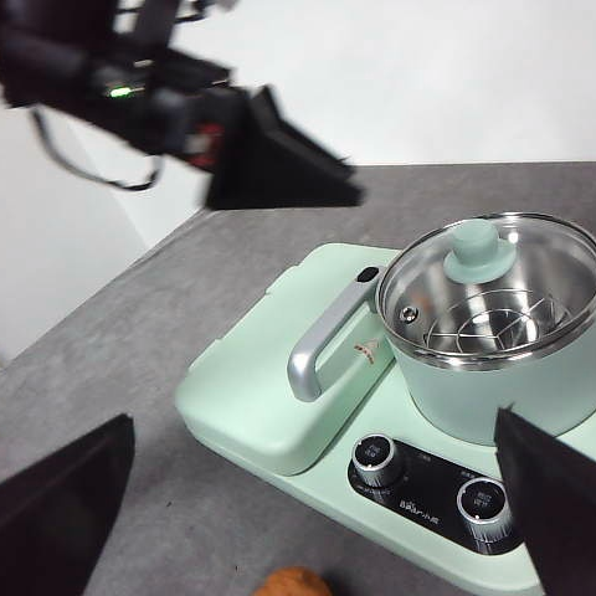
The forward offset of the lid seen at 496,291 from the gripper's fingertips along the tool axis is 0.252 metres.
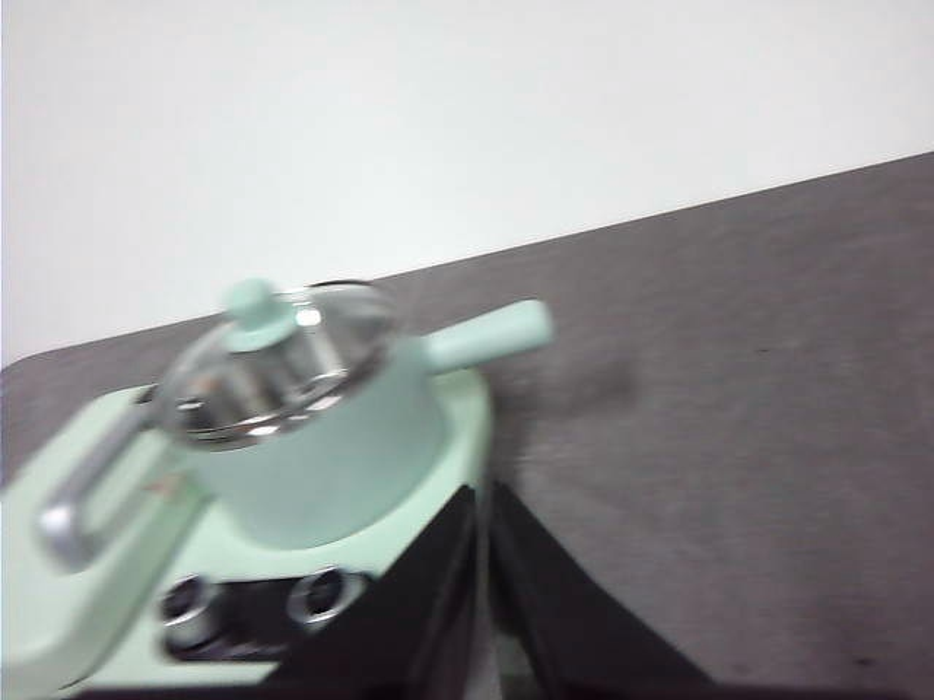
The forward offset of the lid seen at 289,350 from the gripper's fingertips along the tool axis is 0.250 metres.
